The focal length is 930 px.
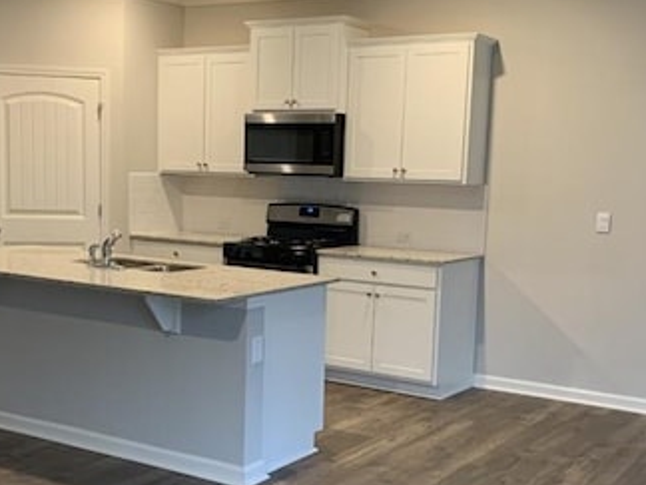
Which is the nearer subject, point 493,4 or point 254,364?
point 254,364

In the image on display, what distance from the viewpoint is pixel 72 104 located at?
6571 mm

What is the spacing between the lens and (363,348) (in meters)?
5.92

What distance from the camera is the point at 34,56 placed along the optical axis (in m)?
6.44

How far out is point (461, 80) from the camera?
5806 mm

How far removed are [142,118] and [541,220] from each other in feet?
9.84

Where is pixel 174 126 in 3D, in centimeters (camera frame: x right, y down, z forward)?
(-111, -86, 696)

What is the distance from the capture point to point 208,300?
12.1ft

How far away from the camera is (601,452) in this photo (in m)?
4.80

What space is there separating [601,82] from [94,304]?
3247mm

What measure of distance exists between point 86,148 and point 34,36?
84 cm

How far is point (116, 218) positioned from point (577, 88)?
3.30m

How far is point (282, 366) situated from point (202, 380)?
0.38 m

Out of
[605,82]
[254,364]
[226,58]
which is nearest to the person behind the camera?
[254,364]

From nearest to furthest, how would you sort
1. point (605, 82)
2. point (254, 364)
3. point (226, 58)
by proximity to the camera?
point (254, 364)
point (605, 82)
point (226, 58)

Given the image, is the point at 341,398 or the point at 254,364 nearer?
the point at 254,364

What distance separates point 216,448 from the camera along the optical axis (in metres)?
4.12

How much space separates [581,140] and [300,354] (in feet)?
7.94

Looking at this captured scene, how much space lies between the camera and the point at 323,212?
6558mm

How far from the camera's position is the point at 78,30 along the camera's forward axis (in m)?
6.56

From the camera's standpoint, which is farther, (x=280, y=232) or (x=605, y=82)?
(x=280, y=232)

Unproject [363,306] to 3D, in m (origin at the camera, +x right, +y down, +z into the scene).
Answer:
(0.25, 0.40, 5.91)

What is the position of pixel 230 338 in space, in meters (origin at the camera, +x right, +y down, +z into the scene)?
(-0.40, 0.42, 4.04)
